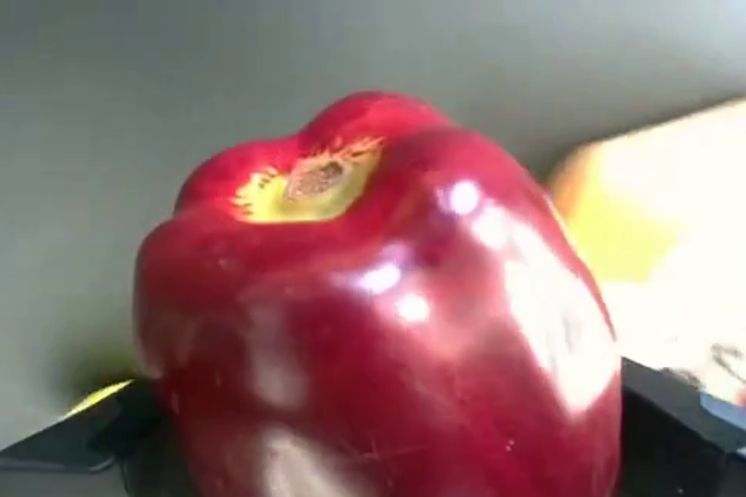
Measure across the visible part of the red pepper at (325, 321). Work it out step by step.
Actual span ≈ 6.6 cm
Edge pixels: (136, 321), (609, 321)
Apparent span = 609 − 136 = 473 px
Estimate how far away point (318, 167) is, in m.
0.076
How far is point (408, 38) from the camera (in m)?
0.201
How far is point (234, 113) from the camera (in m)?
0.185
